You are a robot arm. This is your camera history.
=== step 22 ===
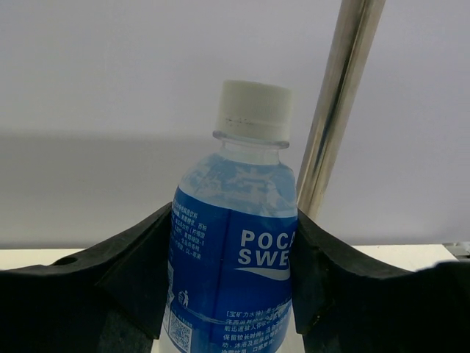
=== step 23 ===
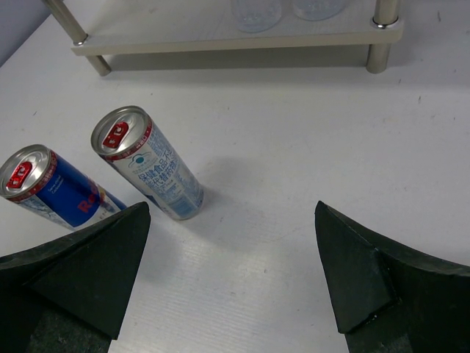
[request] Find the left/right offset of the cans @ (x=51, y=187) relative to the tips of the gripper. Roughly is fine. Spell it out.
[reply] one hundred fifty-two millimetres left
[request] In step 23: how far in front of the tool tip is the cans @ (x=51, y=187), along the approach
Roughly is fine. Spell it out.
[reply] sixty-one millimetres
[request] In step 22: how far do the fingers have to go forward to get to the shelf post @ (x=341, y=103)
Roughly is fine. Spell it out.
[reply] eighty-two millimetres
